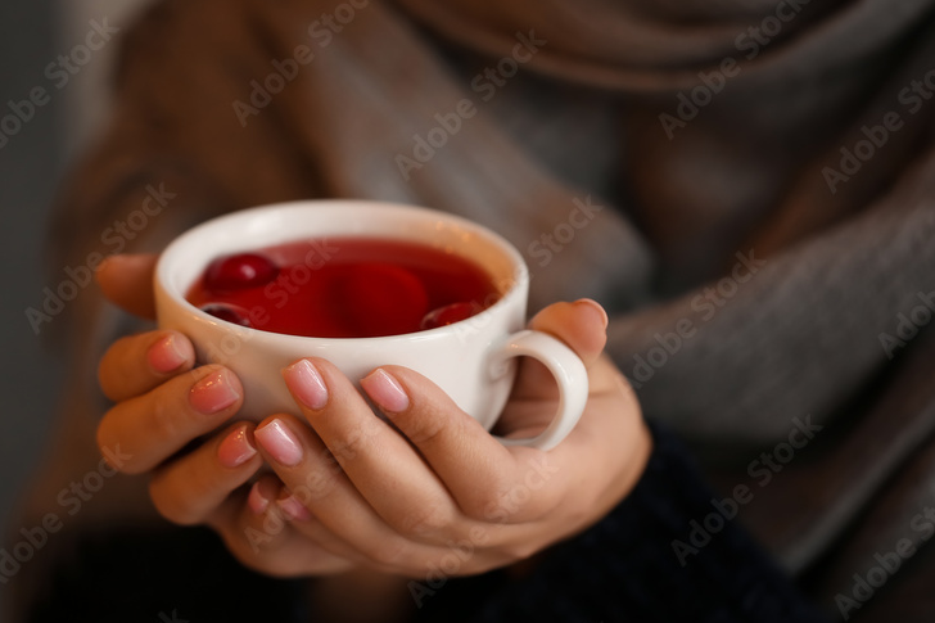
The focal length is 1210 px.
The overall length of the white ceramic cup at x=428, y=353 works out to 11.3 centimetres.
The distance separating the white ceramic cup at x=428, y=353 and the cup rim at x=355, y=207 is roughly 8.5 centimetres.
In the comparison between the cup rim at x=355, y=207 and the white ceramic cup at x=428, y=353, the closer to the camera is the white ceramic cup.
